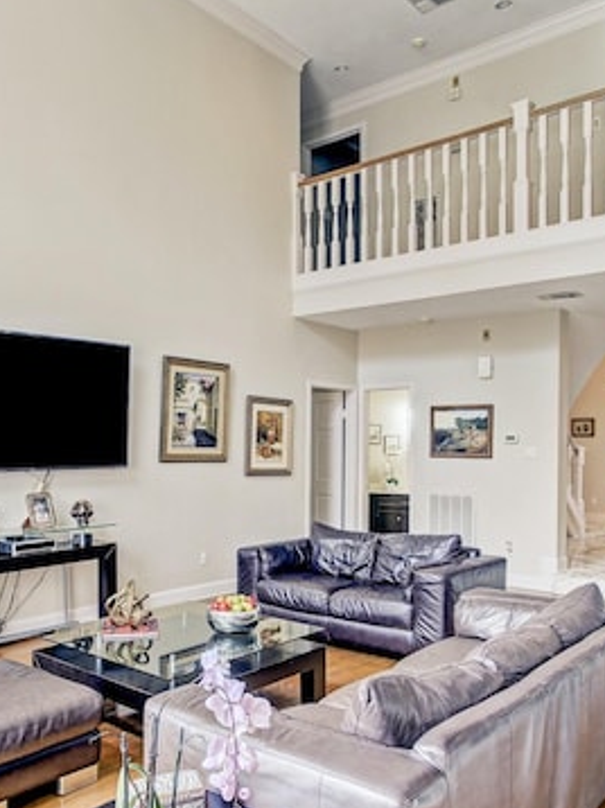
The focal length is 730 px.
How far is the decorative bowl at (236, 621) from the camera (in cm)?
363.3
